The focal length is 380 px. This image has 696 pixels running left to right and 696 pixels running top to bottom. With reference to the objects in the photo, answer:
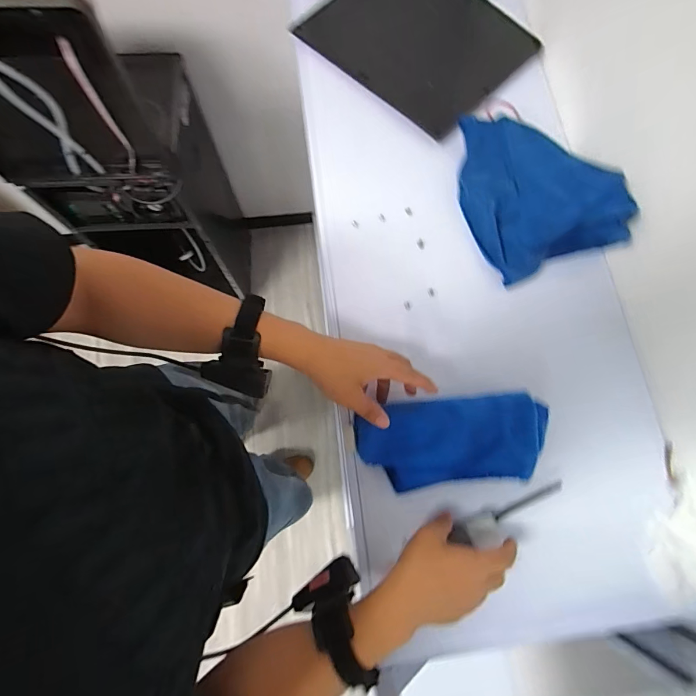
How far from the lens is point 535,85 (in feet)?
2.079

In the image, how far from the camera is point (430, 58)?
68.8 cm

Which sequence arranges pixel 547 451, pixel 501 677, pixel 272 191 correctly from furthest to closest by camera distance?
1. pixel 272 191
2. pixel 501 677
3. pixel 547 451

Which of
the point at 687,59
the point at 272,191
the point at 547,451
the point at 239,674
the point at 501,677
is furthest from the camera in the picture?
the point at 272,191

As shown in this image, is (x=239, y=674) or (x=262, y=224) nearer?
(x=239, y=674)

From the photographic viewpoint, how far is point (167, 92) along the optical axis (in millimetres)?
853

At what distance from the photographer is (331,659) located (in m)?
0.335

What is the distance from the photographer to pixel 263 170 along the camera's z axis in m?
1.310

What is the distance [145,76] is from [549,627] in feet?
3.903

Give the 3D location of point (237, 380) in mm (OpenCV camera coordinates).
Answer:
(-115, 34, 400)

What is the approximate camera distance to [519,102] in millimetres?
654

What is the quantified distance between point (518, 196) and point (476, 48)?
365mm

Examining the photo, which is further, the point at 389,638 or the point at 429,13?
the point at 429,13

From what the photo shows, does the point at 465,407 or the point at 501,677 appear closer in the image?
the point at 465,407

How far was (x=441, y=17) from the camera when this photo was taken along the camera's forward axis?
0.668 metres

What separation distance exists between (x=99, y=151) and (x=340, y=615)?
0.851 m

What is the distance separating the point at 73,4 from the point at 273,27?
19.93 inches

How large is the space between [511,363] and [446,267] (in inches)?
6.15

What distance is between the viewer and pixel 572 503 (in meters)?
0.455

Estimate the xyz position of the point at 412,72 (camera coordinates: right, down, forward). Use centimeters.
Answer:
(11.9, -50.3, 69.9)

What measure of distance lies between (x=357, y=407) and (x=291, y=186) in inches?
46.58

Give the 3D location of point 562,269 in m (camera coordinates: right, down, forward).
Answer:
(0.297, -0.108, 0.530)

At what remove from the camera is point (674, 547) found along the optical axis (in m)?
0.429
